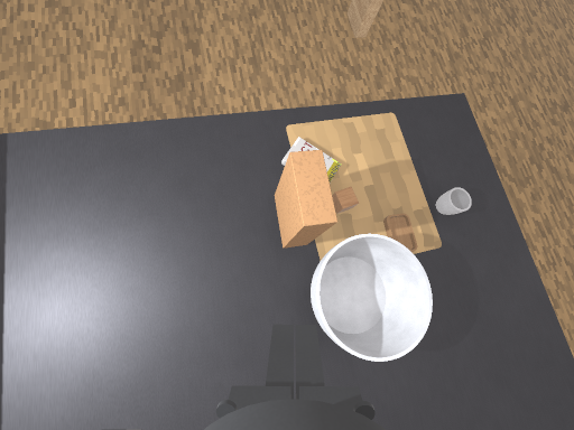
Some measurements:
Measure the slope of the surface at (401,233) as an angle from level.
About 1°.
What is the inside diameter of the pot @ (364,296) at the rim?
About 16 centimetres.
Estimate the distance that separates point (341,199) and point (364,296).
About 17 centimetres.
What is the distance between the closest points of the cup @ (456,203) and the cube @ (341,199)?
About 16 centimetres.
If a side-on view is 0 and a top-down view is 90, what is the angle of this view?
About 72°.
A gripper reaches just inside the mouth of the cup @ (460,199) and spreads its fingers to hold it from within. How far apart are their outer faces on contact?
About 4 centimetres.
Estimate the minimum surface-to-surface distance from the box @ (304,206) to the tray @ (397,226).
About 15 centimetres.
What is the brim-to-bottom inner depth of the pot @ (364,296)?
About 9 centimetres.
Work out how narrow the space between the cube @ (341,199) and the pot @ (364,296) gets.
About 6 centimetres.
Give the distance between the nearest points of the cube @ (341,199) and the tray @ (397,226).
About 6 centimetres.
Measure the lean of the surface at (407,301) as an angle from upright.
About 11°.
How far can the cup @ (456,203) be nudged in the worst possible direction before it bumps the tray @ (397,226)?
About 7 centimetres.
